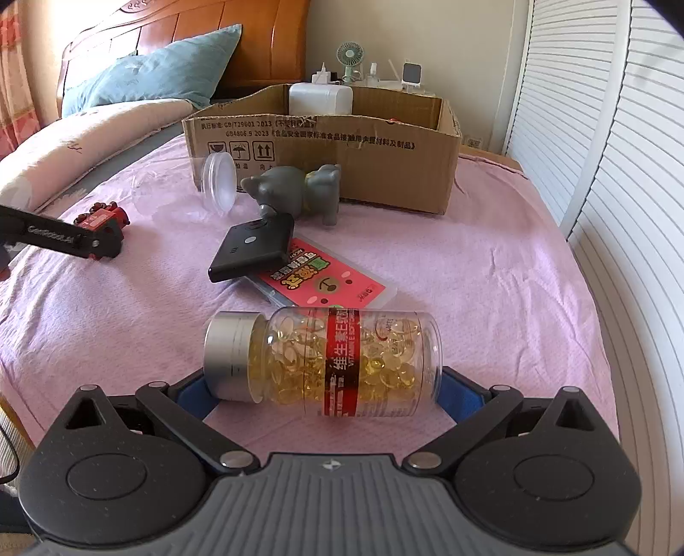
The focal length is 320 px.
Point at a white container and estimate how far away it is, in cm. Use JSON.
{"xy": [310, 99], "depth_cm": 37.6}
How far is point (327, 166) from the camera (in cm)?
23.0
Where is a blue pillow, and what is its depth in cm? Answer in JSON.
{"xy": [188, 68], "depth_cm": 82.1}
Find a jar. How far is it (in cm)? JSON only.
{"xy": [331, 362], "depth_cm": 10.6}
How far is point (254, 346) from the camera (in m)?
0.106
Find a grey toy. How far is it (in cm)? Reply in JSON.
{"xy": [283, 188], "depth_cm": 22.0}
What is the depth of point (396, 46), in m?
0.961
